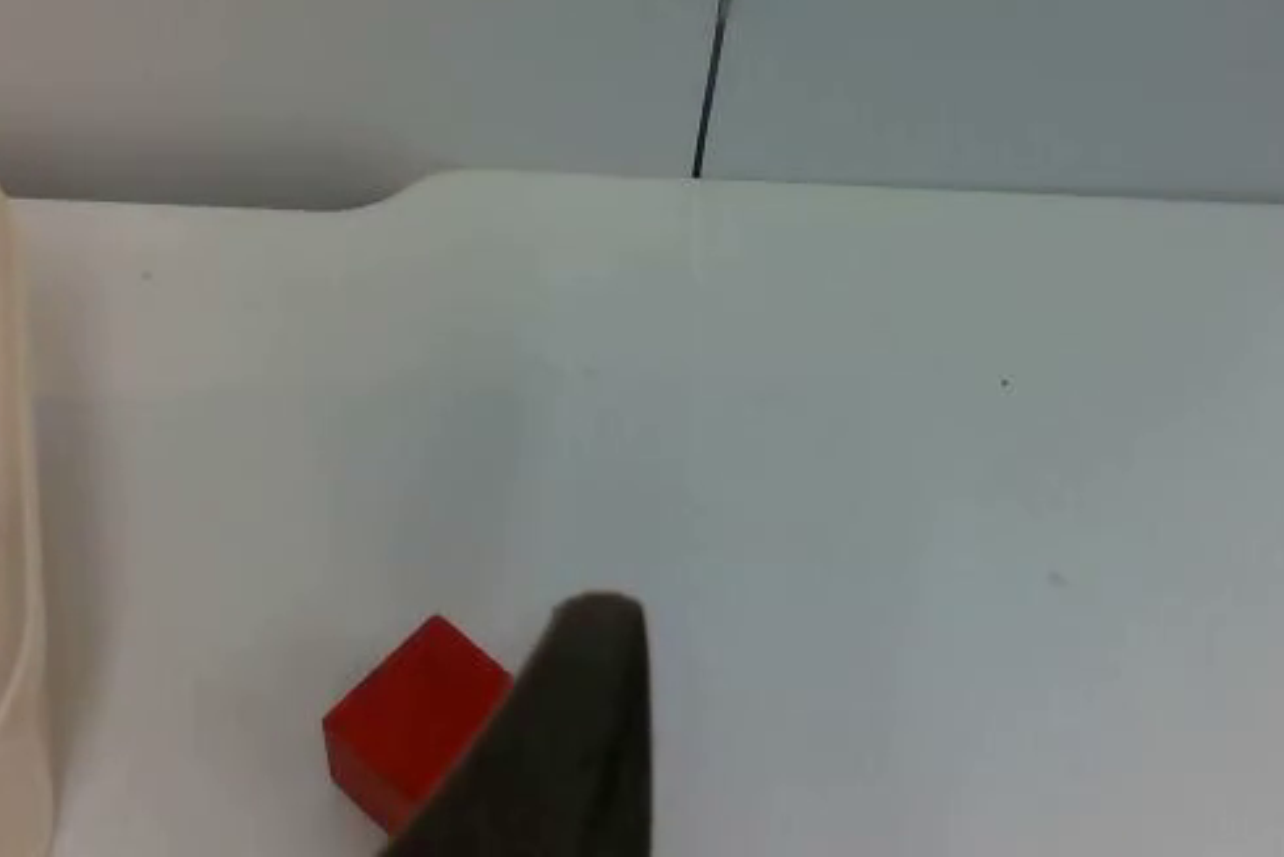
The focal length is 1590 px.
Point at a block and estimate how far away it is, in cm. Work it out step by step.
Position in the image: (417, 719)
Endpoints: (343, 791), (484, 650)
Size in the image = √((484 - 343)² + (791 - 650)²) = 199 px
Actual size ≈ 6.4 cm
Distance from the camera = focal length × actual size / size in the image = 1590 × 6.4 / 199 = 51.1 cm
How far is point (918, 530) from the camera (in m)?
0.62
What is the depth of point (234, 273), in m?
0.67
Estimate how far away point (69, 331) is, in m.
0.64
